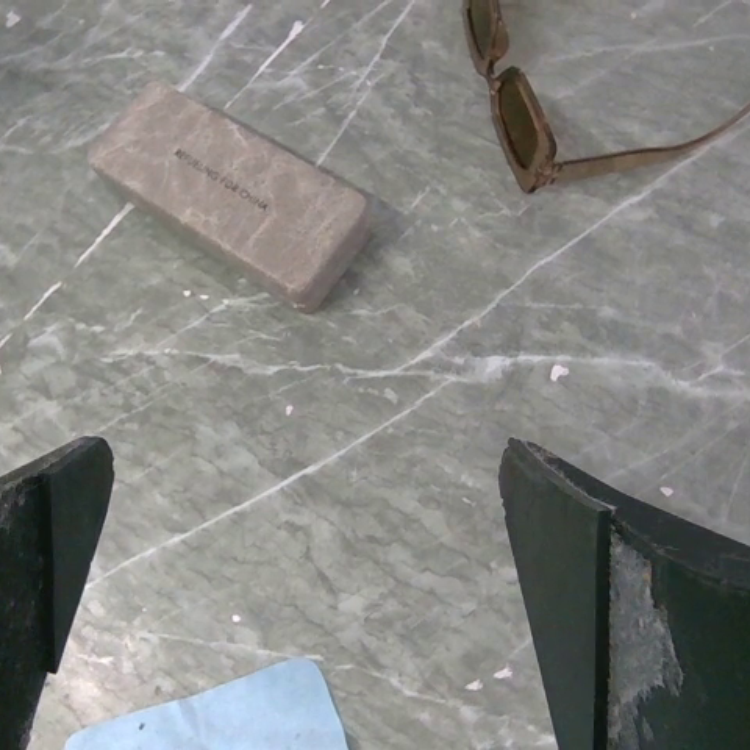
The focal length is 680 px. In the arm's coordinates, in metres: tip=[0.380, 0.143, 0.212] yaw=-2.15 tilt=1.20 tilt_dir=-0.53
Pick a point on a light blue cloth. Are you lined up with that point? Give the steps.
Light blue cloth: pixel (271, 711)
Where the gripper would land if it went straight down: (378, 536)
Gap right in the picture ≈ -0.053 m
Gap up in the picture ≈ -0.081 m
Picture right, in the arm's axes = (cos(yaw), sin(yaw)) = (cos(-2.15), sin(-2.15)) = (-0.547, -0.837)
Picture up, in the arm's axes = (-sin(yaw), cos(yaw)) = (0.837, -0.547)
Move = gap right × picture right + gap up × picture up = -0.053 × (-0.547, -0.837) + (-0.081) × (0.837, -0.547) = (-0.039, 0.089) m
Goal = tip + move = (0.380, 0.143) + (-0.039, 0.089) = (0.341, 0.232) m
Distance to move = √((-0.039)² + 0.089²) = 0.097 m
Lined up (within 0.02 m)? 0.097 ≥ 0.02, so no
